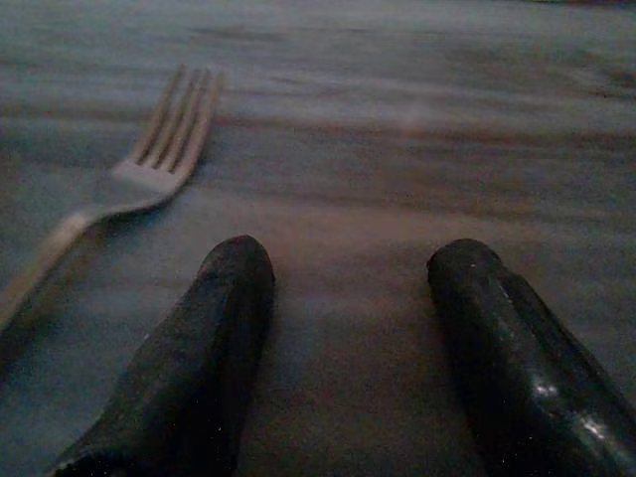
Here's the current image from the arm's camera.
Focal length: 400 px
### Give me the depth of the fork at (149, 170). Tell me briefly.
I'd say 5.1 in.

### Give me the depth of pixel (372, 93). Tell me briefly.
I'd say 6.4 in.

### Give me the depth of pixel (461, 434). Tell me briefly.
I'd say 3.1 in.

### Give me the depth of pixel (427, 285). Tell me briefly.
I'd say 4.1 in.

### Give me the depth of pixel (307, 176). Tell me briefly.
I'd say 5.2 in.

